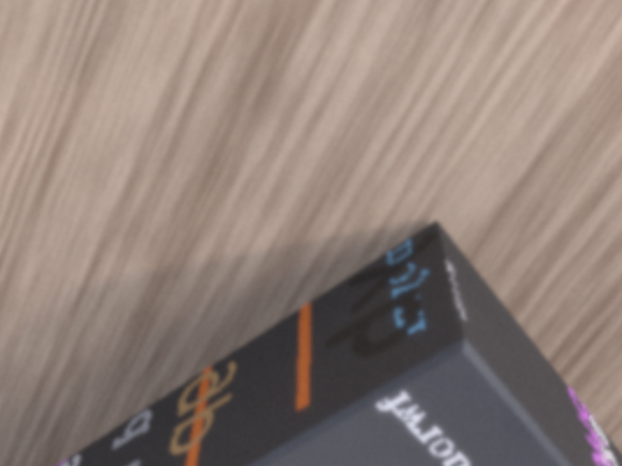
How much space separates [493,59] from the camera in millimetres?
109

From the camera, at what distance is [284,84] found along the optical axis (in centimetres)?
11.1

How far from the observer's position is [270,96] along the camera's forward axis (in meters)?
0.11

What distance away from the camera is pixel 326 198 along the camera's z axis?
0.388 ft

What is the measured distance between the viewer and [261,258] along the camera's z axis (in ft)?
0.40
